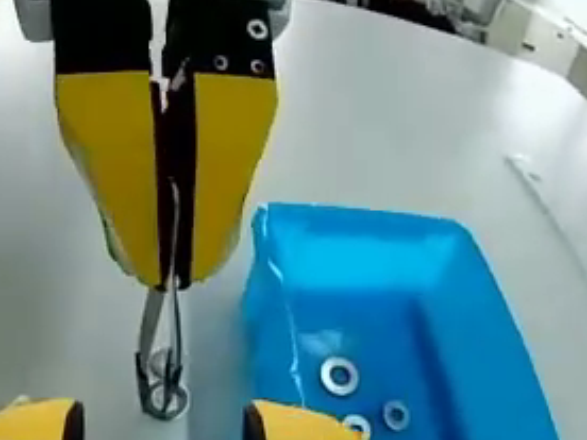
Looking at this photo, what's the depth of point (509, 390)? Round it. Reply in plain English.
The depth of point (509, 390) is 0.18m.
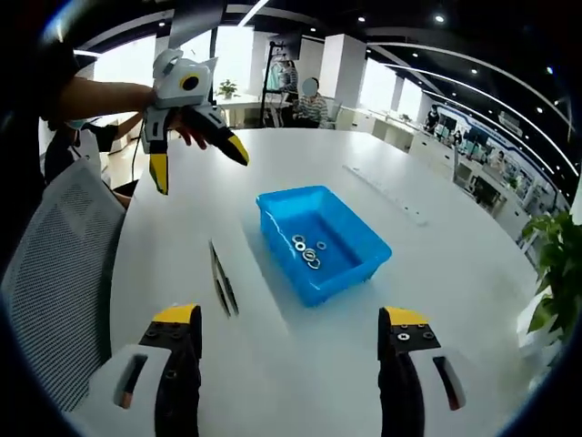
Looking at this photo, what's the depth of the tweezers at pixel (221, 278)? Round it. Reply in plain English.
The depth of the tweezers at pixel (221, 278) is 0.22m.
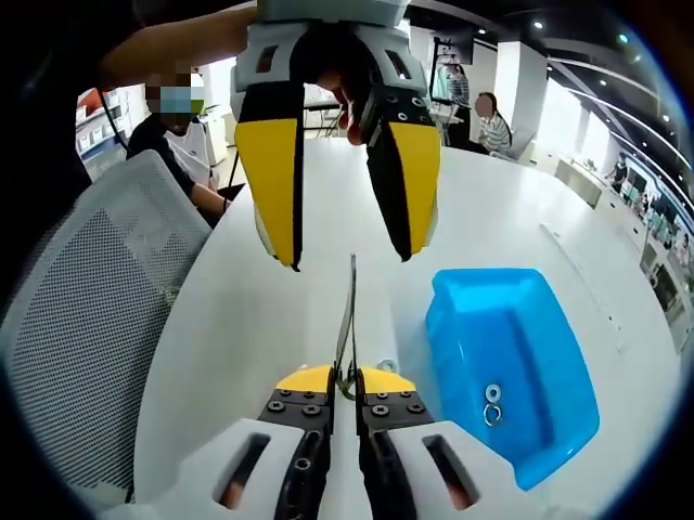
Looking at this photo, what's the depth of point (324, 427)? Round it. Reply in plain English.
The depth of point (324, 427) is 0.06m.
